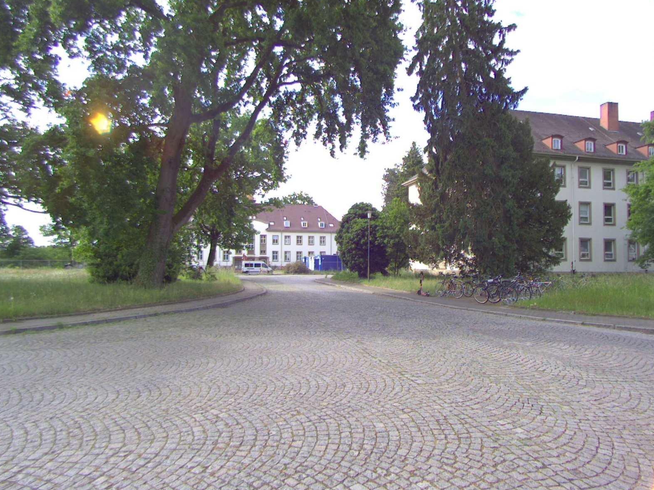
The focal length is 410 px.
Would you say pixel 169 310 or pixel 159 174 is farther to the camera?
pixel 159 174

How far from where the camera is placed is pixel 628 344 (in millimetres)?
7241

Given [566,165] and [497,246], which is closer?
[497,246]

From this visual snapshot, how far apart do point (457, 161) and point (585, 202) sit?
2415cm

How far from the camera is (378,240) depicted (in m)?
34.2

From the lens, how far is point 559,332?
854cm

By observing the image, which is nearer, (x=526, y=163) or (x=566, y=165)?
(x=526, y=163)

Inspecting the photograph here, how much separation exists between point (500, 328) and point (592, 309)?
238 inches

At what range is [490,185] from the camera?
26.0m

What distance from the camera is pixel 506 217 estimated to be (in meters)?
24.9

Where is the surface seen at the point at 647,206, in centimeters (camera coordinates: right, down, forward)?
(2209, -254, 2828)

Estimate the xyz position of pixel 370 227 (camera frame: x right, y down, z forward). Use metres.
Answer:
(3.69, -1.44, 34.53)

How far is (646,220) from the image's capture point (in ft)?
102

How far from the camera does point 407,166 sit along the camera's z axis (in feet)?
188

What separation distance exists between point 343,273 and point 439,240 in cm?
1465

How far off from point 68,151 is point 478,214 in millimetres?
21019

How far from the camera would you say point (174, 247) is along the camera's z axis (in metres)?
23.3

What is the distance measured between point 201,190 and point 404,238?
16451mm

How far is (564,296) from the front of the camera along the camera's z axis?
47.1 feet

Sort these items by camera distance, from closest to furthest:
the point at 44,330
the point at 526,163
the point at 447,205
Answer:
1. the point at 44,330
2. the point at 447,205
3. the point at 526,163

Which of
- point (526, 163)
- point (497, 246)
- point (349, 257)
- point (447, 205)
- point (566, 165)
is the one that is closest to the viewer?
point (497, 246)

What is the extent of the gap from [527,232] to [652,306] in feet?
48.4

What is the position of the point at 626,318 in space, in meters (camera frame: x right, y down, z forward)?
(8.45, 1.98, 11.56)
